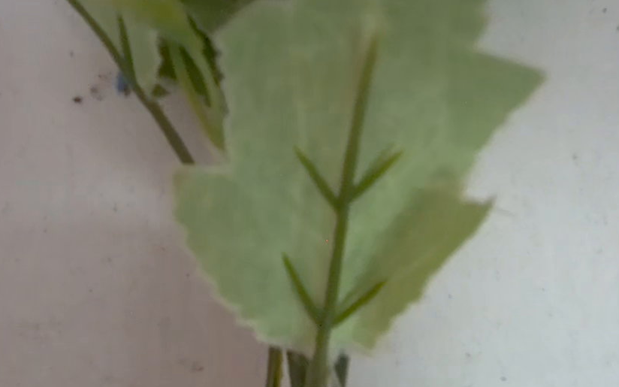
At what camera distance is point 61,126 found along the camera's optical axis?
104 mm

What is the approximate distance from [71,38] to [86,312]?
0.174ft

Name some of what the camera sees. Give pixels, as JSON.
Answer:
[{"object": "small leafy lilac sprig", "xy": [348, 151]}]

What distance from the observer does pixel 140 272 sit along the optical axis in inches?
3.98

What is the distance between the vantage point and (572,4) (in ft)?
0.403

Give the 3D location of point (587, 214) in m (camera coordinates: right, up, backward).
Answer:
(0.063, -0.005, -0.114)

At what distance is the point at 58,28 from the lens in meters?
0.107

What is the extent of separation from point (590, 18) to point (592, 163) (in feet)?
0.109

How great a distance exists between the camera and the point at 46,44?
0.106 m

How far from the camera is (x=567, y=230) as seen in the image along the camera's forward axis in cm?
11.3

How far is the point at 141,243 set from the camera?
10.2 centimetres

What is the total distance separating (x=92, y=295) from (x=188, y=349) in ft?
0.070

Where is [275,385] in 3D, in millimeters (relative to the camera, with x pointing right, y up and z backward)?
(-7, -37, -101)

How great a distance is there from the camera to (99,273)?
0.328 feet
